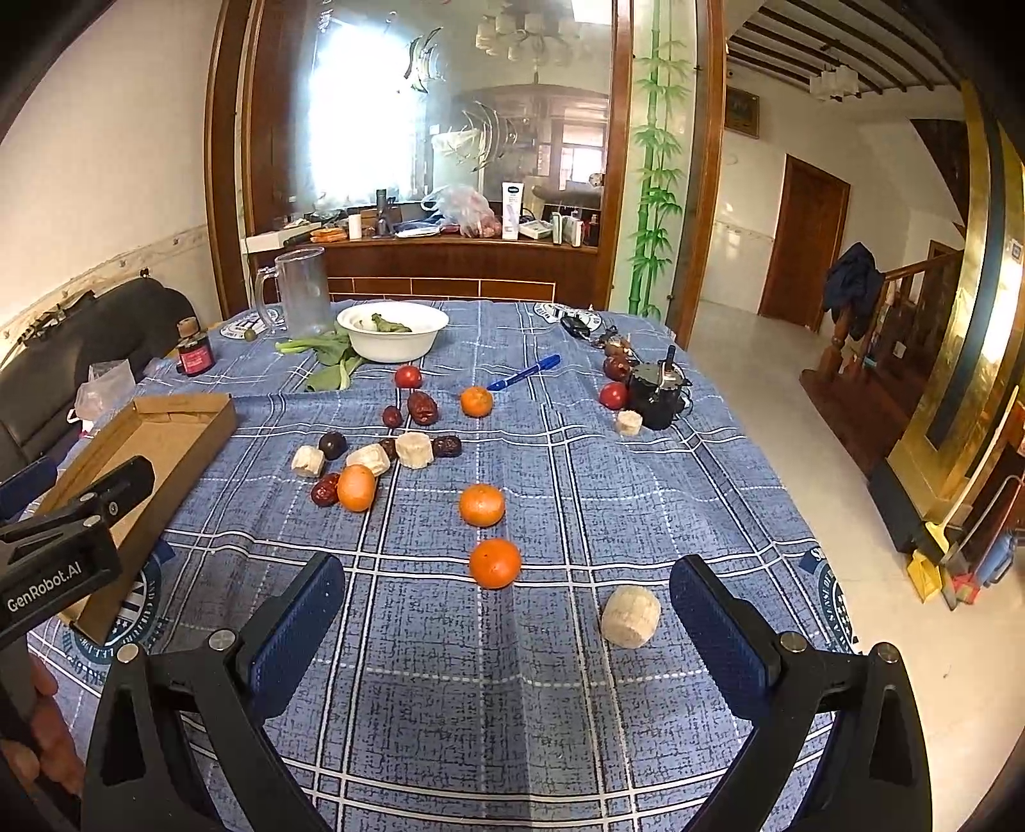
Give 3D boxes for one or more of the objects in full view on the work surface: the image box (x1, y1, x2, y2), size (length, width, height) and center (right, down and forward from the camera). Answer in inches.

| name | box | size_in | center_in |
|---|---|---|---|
| peeled banana piece | [601, 586, 660, 649] | [1.3, 1.1, 1.2] | [2.7, 4.7, 8.0] |
| dried red date | [311, 473, 339, 508] | [0.8, 0.8, 0.6] | [-5.8, 2.4, 11.3] |

